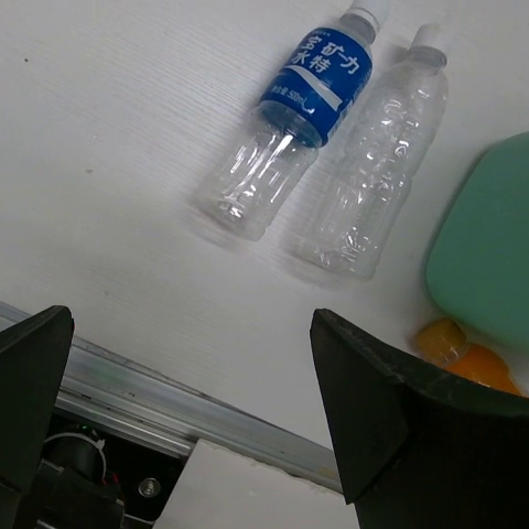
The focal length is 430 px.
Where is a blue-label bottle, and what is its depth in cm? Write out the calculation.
Position in the image: (312, 94)
Opposite edges: (267, 88), (332, 132)
Span in the image = √((332 - 267)² + (132 - 88)²) = 78 px
True span ≈ 5.9 cm
Depth = focal length × true span / span in the image = 430 × 5.9 / 78 = 32.5 cm
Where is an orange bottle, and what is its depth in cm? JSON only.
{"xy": [444, 346], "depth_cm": 38.4}
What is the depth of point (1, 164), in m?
0.354
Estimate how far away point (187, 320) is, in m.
0.391
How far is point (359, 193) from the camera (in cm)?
33.9
